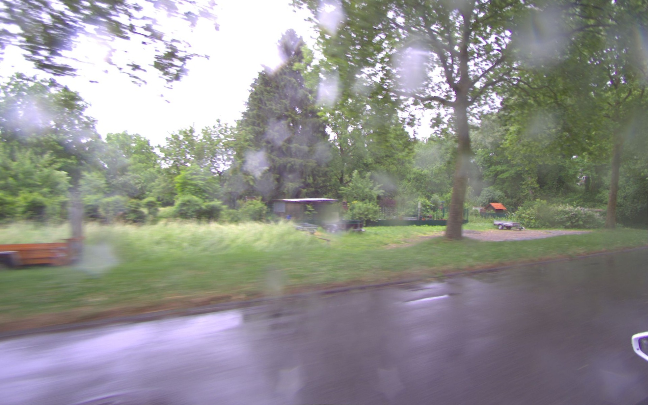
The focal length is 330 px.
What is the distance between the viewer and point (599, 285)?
6.26 m

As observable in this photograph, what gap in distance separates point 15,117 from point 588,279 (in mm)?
52508

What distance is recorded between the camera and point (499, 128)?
17.4 metres

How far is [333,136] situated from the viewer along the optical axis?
129 ft

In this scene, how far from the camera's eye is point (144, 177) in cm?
4970

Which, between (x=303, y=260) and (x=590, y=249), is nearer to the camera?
(x=303, y=260)

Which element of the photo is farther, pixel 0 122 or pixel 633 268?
pixel 0 122

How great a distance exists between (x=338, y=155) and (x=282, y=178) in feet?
33.3

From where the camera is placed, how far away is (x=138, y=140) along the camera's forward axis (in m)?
58.8

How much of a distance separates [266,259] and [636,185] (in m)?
47.2

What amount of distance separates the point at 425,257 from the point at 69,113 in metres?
50.8

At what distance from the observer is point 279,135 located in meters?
37.2

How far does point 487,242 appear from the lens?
10523mm

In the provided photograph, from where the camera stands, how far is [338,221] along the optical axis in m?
24.1

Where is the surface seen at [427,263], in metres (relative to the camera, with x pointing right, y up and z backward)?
(2.18, -1.22, -7.19)

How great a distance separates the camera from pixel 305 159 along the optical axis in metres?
37.2

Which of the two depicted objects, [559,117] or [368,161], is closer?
[559,117]

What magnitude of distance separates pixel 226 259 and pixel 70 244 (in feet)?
23.7

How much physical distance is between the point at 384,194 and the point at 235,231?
96.0 ft

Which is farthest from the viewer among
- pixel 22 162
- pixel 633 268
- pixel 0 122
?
pixel 0 122

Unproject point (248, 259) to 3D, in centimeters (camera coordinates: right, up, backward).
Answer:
(-160, -107, -678)

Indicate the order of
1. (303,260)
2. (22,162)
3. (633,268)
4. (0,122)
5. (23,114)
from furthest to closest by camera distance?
(0,122)
(23,114)
(22,162)
(633,268)
(303,260)

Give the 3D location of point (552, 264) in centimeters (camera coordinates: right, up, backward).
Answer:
(667, -167, -979)
